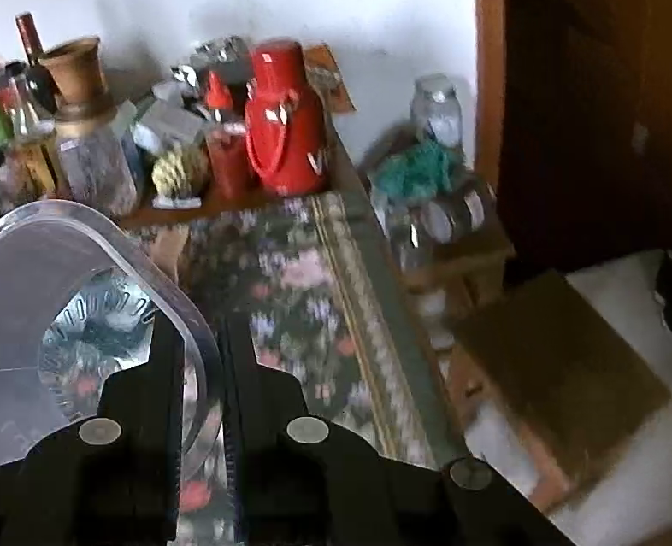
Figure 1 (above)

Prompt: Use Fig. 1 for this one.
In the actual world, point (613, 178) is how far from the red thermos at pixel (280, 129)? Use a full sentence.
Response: The distance from point (613, 178) to the red thermos at pixel (280, 129) is 1586 mm.

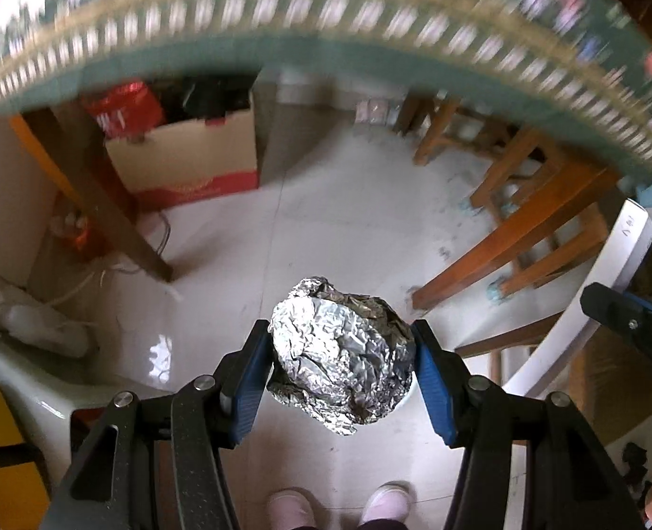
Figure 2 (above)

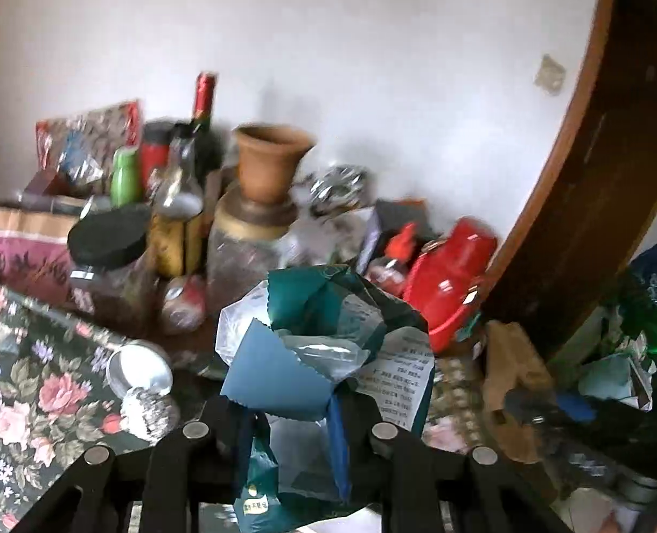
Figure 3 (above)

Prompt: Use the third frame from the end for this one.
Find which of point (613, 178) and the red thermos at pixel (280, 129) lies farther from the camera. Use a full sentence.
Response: For point (613, 178) versus the red thermos at pixel (280, 129), the deeper object is point (613, 178).

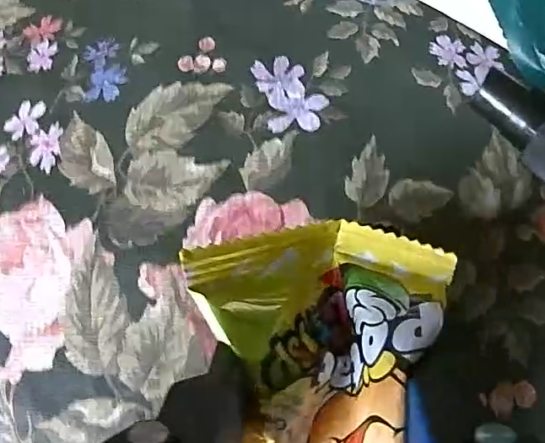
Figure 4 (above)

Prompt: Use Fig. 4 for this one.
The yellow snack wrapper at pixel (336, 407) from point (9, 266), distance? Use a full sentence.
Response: The yellow snack wrapper at pixel (336, 407) and point (9, 266) sit about 101 mm from each other.

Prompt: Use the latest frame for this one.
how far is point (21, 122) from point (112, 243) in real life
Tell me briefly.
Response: From point (112, 243) to point (21, 122) it is 56 mm.

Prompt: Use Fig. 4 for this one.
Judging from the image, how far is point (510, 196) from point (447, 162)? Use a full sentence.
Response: Measured point to point, point (510, 196) and point (447, 162) are 21 mm apart.

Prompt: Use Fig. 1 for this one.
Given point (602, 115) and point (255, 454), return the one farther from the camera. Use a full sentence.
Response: Of point (602, 115) and point (255, 454), the one with the larger depth is point (602, 115).

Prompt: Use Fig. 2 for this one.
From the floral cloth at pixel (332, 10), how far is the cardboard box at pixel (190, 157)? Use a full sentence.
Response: Between the floral cloth at pixel (332, 10) and the cardboard box at pixel (190, 157), the distance is 603 mm.

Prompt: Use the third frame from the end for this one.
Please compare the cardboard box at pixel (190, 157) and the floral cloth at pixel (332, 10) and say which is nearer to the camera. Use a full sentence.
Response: Checking the cardboard box at pixel (190, 157) against the floral cloth at pixel (332, 10), the one with less depth is the floral cloth.

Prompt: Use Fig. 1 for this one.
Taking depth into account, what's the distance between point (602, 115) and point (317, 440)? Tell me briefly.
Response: The Euclidean distance from point (602, 115) to point (317, 440) measures 1932 mm.

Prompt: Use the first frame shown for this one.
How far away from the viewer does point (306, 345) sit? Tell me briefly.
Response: The distance between the lens and point (306, 345) is 503 mm.

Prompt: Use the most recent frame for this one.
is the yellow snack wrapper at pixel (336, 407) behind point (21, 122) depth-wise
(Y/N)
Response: N.

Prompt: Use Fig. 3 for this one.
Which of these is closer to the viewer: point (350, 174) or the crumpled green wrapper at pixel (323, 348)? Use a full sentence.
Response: Of point (350, 174) and the crumpled green wrapper at pixel (323, 348), the shallower in depth is the crumpled green wrapper at pixel (323, 348).

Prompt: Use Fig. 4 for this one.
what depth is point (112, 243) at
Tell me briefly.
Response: From the lens, point (112, 243) is about 137 mm away.

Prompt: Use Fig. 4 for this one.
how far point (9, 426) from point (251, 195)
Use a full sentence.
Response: The real-world distance between point (9, 426) and point (251, 195) is approximately 94 mm.

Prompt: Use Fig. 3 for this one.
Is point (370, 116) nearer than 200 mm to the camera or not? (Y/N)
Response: N.

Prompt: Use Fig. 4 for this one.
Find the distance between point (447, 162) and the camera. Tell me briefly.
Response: Point (447, 162) lies at roughly 140 mm from the camera.

